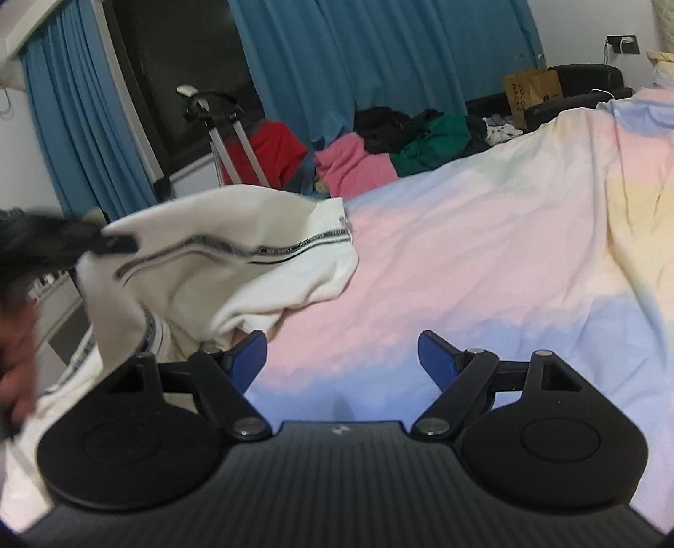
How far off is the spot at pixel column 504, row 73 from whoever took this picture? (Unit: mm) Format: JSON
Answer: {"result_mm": 1416}
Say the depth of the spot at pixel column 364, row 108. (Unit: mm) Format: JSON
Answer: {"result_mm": 1483}
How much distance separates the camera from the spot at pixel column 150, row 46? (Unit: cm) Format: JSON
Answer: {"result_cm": 132.4}
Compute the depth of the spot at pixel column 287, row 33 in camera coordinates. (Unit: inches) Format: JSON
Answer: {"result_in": 48.9}
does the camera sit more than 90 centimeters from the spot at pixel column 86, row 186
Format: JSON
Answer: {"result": true}
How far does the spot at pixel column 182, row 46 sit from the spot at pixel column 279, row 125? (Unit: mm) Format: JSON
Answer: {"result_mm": 1069}
